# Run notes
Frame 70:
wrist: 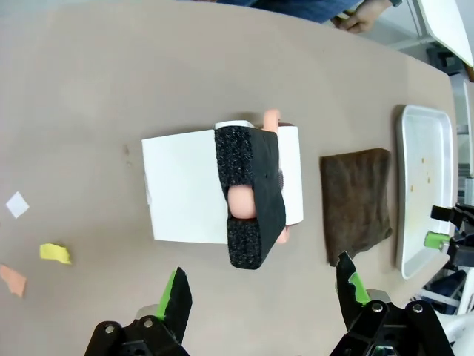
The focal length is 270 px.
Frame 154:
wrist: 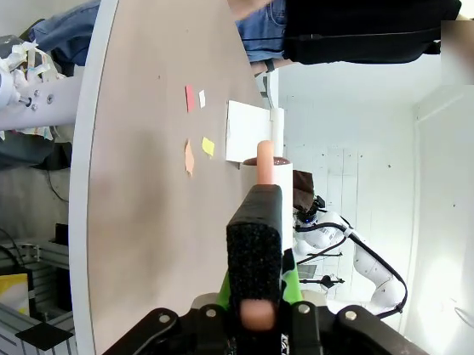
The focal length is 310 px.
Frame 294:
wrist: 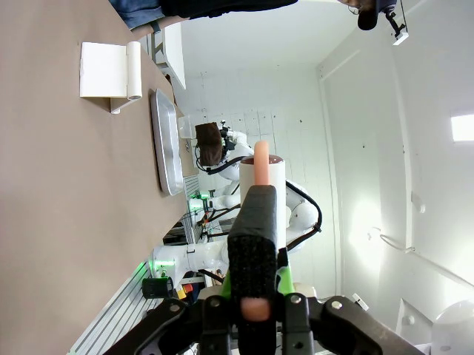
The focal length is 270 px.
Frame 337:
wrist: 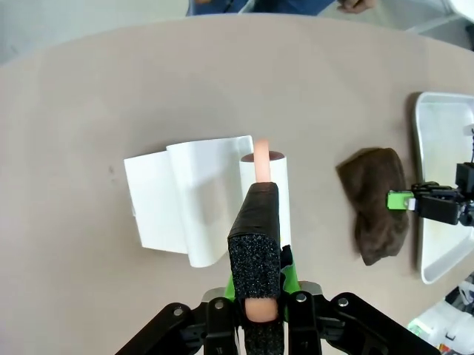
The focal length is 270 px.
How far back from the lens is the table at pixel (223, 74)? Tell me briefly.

11.8 in, roughly.

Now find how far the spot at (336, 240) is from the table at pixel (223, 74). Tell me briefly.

approx 10.7 in

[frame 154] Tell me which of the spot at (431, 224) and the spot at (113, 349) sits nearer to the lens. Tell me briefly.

Going with the spot at (113, 349).

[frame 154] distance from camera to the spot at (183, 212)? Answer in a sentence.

I'd say 12.7 in.

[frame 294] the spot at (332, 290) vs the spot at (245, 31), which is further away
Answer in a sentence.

The spot at (332, 290) is more distant.

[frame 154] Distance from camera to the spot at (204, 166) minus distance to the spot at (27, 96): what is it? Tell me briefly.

Looks like 4.8 in.

